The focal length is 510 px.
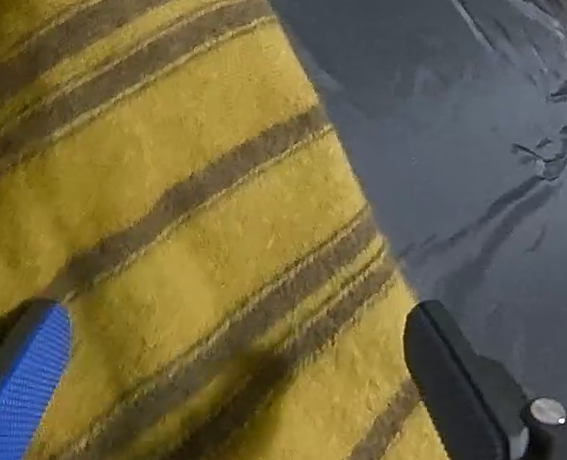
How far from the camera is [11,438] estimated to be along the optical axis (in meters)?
0.077

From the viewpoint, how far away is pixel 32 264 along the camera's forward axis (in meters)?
0.104

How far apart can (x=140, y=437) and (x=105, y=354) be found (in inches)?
0.82

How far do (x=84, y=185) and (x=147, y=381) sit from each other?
0.151 feet

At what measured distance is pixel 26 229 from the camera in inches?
4.11

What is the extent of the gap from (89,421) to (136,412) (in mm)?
11

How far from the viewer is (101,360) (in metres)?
0.106

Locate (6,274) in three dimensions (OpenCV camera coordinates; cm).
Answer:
(-6.1, 1.2, 10.3)

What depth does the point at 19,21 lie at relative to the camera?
0.103 meters

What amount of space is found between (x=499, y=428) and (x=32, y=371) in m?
0.085

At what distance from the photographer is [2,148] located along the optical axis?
10.4cm

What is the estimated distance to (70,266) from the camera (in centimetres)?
10.5

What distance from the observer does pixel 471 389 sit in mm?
83

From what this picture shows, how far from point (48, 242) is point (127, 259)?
18 mm

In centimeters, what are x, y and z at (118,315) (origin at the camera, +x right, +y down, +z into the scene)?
(-3.6, 1.9, 10.7)

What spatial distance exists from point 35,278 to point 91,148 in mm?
32

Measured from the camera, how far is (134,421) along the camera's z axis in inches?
4.20

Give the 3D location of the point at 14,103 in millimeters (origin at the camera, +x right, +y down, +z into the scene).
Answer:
(-62, -28, 104)
